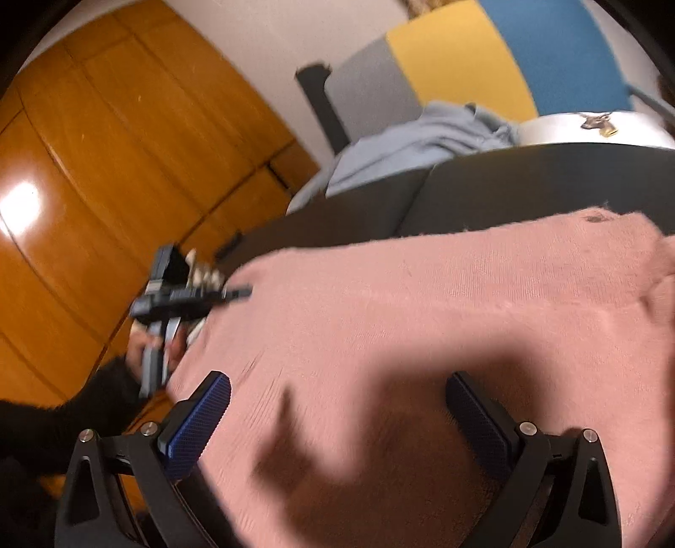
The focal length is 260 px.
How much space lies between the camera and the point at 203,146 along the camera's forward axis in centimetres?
103.9

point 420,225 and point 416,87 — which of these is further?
point 416,87

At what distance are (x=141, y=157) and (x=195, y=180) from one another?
328mm

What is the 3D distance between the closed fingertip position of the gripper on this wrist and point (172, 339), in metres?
0.295

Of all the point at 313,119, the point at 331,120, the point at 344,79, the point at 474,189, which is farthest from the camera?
the point at 313,119

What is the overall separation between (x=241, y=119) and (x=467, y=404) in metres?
1.624

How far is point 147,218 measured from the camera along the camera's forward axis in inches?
35.24

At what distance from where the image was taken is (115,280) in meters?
0.810

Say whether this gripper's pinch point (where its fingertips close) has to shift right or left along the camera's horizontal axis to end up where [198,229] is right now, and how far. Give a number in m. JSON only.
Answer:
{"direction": "left", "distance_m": 0.642}

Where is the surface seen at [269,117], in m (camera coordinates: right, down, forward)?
(-0.409, -1.098, 1.281)

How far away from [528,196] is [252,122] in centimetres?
151.8

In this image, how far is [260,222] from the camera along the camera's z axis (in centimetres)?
127.6

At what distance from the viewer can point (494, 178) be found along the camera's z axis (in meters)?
0.278

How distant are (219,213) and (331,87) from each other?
795mm

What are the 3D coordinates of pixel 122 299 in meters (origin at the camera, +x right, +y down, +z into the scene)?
(-0.911, 0.014, 0.835)

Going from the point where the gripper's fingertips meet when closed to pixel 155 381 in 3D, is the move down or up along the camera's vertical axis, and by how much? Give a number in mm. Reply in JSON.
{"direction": "down", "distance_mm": 81}

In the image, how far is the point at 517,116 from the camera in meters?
0.488

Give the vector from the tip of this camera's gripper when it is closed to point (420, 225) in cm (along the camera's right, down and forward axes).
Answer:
(10.4, -12.4, 17.3)

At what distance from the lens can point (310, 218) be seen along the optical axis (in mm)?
613

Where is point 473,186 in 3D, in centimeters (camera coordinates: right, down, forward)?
(18.7, -15.0, 29.6)

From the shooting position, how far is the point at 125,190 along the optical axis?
0.803 m

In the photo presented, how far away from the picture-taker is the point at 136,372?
0.286 m

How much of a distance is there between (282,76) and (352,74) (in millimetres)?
599

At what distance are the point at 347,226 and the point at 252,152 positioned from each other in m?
1.152

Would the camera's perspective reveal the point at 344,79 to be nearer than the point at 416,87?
No

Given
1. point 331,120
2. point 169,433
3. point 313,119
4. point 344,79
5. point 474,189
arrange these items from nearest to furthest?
point 169,433 → point 474,189 → point 344,79 → point 331,120 → point 313,119
